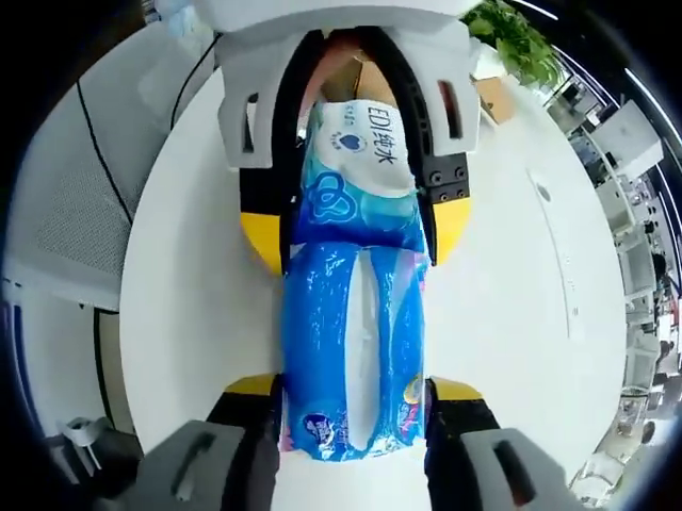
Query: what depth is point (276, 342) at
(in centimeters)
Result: Approx. 15.6 cm
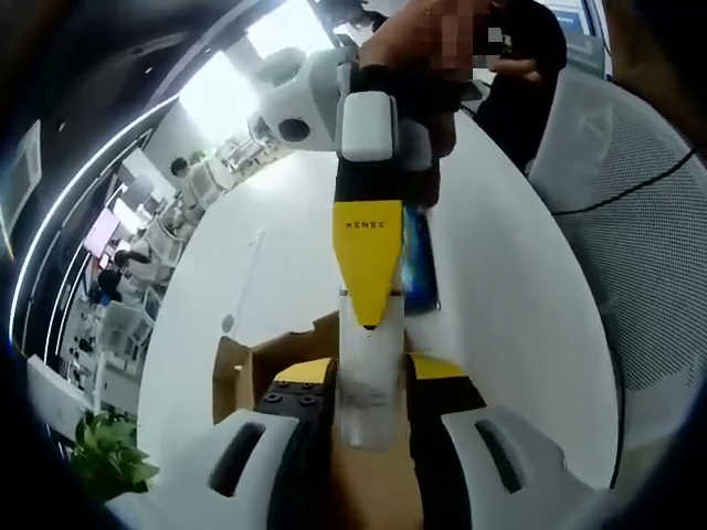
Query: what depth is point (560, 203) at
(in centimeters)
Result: Approx. 25.4 cm
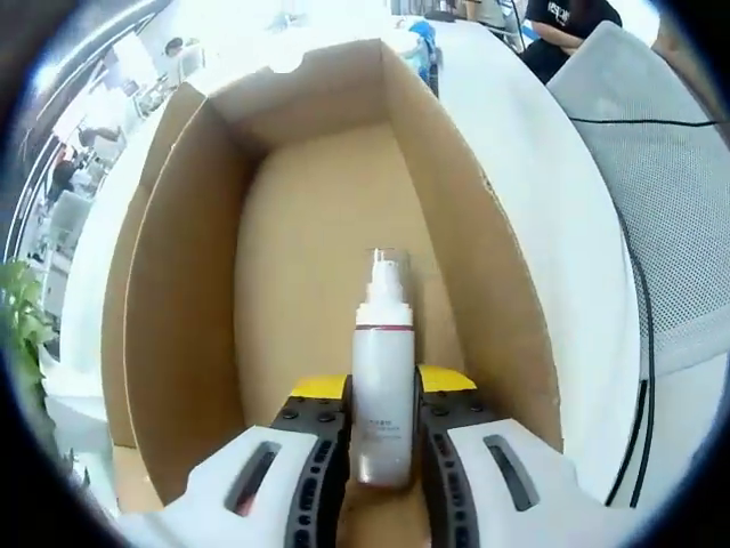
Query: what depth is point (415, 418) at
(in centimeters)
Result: Approx. 9.0 cm
